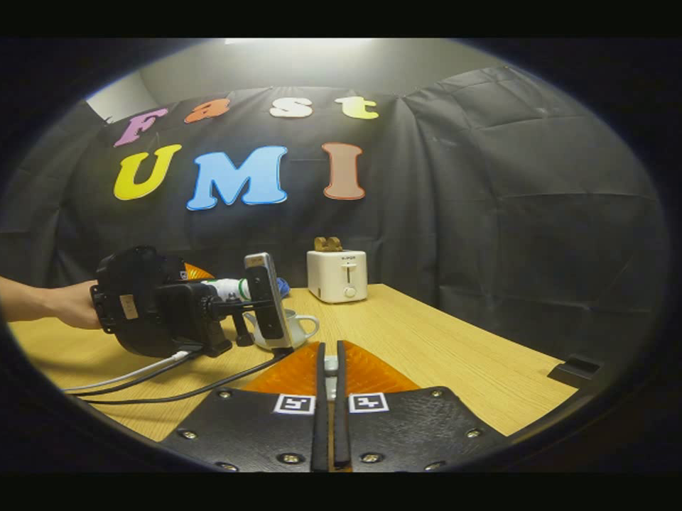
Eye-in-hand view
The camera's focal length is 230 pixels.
What's the depth to the spot at 137,222? (in centimetres)
About 63.8 cm

Measure how far the spot at 137,222 and the spot at 435,343 are from each other. (in centimetres)
About 102.7 cm

Can you measure the spot at 266,447 to the spot at 353,262? (in centimetres)
About 54.6 cm

how far away is the spot at 266,447 from the camera in this shot
(in centimetres)
About 4.0 cm

Depth reading at the spot at 176,155? (in centimetres)
About 66.5 cm

